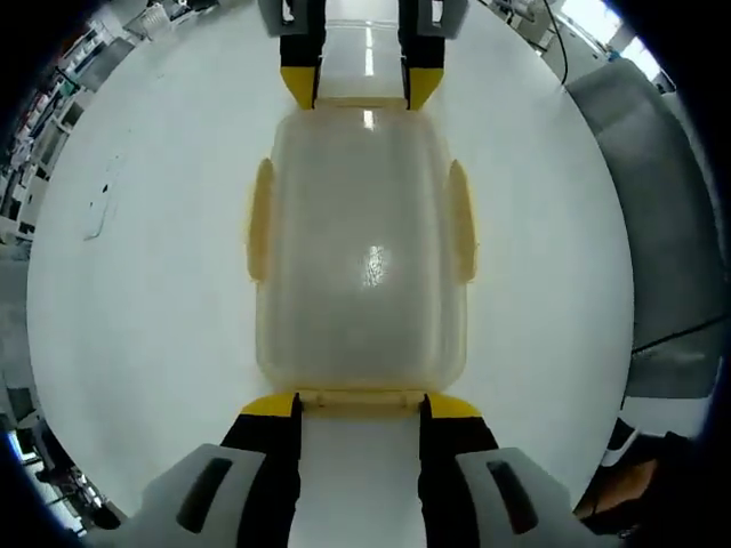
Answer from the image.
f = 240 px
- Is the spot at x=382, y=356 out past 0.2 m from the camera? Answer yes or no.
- no
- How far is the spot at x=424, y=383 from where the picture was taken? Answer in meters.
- The spot at x=424, y=383 sits about 0.121 m away.
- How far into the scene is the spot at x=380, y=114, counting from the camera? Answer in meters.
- Roughly 0.137 m from the viewpoint.
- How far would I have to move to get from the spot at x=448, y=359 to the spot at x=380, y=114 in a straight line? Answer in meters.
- Straight line: 0.163 m.
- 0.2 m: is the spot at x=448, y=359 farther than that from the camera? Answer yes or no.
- no
